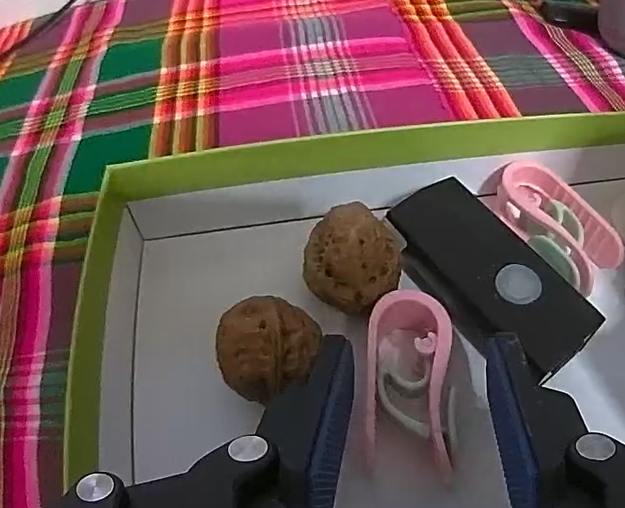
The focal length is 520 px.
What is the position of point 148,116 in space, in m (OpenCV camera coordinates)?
(-0.074, -0.058, 0.214)

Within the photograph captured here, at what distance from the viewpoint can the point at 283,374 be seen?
12.1 centimetres

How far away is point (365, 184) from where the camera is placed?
162mm

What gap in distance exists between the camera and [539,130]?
151mm

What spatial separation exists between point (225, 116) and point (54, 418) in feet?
0.45

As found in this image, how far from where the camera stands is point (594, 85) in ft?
0.71

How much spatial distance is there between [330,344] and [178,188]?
7.2 cm

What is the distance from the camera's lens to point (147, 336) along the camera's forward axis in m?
0.15

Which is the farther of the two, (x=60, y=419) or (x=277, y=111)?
(x=277, y=111)

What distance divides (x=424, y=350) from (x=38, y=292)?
13.1 centimetres

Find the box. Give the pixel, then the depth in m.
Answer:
[84,319], 0.119 m

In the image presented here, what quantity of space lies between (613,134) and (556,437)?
4.91 inches

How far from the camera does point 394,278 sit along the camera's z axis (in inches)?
5.41

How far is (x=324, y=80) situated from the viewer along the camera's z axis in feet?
0.73

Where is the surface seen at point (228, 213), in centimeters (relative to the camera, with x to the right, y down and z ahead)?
(-2.7, -1.3, 16.5)

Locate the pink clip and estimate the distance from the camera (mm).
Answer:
(411, 386), 123 mm

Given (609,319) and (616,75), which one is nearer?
(609,319)

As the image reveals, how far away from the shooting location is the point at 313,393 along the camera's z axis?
9.9cm

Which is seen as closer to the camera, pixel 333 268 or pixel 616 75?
pixel 333 268
